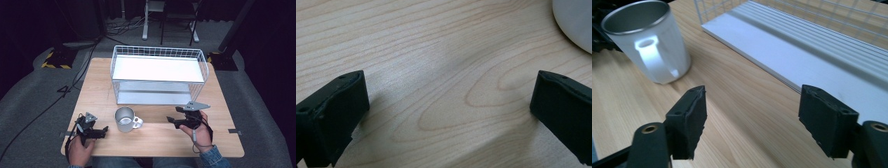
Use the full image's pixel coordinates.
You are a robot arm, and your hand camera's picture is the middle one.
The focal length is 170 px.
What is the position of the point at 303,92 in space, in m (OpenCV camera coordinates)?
(-0.083, 0.005, 0.096)

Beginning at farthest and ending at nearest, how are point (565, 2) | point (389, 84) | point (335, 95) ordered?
point (565, 2), point (389, 84), point (335, 95)

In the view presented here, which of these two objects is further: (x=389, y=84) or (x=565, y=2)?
(x=565, y=2)

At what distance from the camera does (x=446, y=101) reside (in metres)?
0.099

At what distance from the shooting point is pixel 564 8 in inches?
4.73

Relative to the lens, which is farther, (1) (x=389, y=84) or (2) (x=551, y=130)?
(1) (x=389, y=84)

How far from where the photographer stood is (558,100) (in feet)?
0.223

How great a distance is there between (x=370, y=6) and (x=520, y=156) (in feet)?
0.456

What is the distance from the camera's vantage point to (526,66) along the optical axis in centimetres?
11.0

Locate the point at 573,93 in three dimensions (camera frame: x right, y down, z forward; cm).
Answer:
(4.7, 0.3, 6.2)

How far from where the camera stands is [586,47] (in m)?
0.113

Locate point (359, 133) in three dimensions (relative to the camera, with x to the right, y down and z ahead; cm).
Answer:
(-4.6, 2.7, 8.9)

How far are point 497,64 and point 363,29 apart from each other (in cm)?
9.4

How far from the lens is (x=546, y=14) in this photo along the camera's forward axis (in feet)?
0.419

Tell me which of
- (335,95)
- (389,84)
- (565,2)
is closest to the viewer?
(335,95)

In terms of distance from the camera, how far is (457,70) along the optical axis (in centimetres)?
10.6

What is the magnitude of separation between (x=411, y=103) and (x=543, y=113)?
67mm

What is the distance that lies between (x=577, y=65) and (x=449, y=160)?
103mm

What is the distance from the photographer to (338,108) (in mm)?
62

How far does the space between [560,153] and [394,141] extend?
89 mm

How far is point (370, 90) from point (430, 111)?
0.126 feet

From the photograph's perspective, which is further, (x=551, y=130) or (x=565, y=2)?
(x=565, y=2)

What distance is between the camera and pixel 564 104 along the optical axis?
0.066 meters
